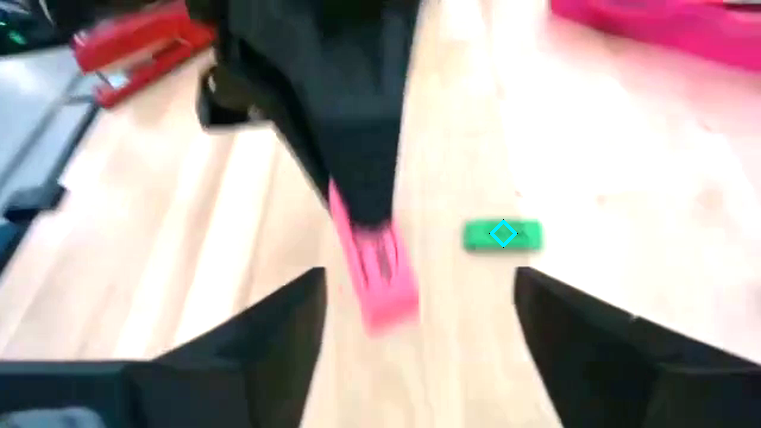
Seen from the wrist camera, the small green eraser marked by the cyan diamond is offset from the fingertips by 0.066 metres to the right.
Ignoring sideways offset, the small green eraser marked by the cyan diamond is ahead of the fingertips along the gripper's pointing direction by 0.130 metres.
